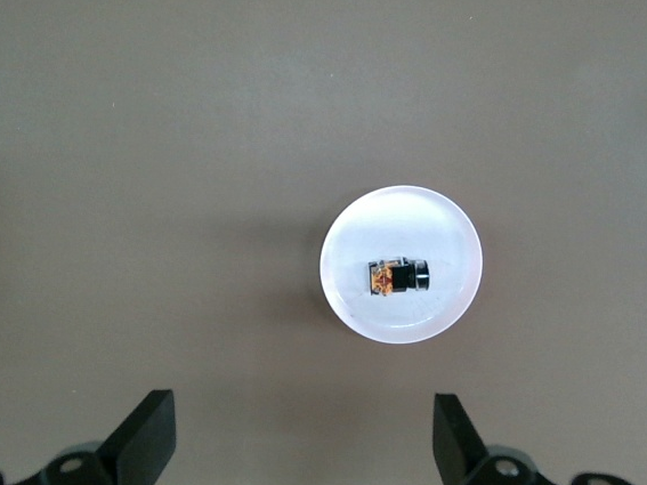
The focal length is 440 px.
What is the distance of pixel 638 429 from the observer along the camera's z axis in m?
0.558

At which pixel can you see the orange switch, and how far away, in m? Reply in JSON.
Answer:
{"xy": [397, 276], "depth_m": 0.491}

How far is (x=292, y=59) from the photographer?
481 millimetres

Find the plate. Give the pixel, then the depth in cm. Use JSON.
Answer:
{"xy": [402, 213], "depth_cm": 50.4}

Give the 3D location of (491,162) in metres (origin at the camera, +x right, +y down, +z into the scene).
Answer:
(0.192, -0.091, 0.498)

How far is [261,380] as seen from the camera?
55.0 centimetres

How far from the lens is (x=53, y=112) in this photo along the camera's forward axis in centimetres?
49.4

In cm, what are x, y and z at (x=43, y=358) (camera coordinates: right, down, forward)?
(-34.2, 14.3, 54.7)

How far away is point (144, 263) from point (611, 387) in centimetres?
60.0

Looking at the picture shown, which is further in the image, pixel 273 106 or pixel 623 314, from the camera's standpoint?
pixel 623 314

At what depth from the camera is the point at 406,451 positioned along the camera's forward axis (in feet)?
1.858

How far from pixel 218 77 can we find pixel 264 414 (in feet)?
1.336

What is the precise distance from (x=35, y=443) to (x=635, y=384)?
76.8cm

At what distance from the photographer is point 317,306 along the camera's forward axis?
1.745 feet

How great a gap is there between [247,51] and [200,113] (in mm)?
84

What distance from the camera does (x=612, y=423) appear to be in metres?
0.557

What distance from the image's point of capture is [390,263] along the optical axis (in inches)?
19.78

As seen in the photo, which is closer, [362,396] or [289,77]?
[289,77]
